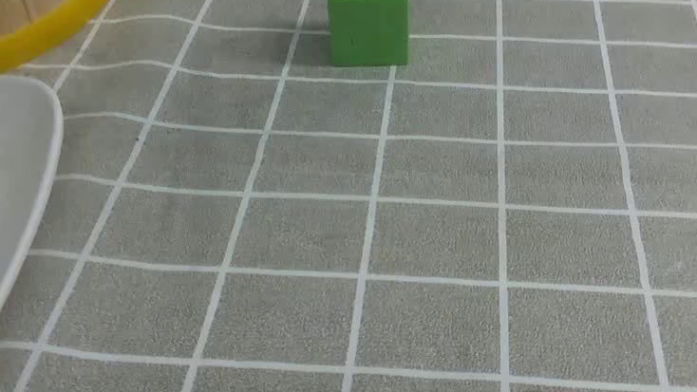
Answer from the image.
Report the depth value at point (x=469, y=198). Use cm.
31.6 cm
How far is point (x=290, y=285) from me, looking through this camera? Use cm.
28.9 cm
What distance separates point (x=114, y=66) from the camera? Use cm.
38.6 cm
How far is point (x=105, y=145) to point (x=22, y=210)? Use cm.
5.8 cm
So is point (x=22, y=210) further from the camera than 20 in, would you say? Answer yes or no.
No
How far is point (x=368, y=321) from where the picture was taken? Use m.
0.275 m
